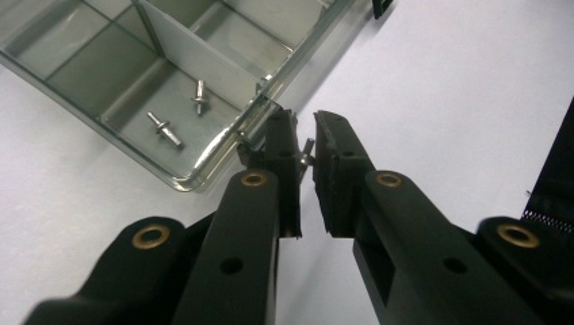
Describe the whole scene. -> A black two-jawed gripper reaches in from the bottom of the view with a small metal piece between its tips. At the upper left is a clear plastic box with compartments, one of which holds two small screw-like metal parts. The box sits on a plain white surface, and part of a black object shows at the right edge.
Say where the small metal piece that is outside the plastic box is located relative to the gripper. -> Between the gripper's two jaws.
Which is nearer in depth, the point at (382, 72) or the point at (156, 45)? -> The point at (156, 45).
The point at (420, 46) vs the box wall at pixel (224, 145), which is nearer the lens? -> The box wall at pixel (224, 145).
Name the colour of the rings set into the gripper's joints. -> The rings are a brass or gold colour.
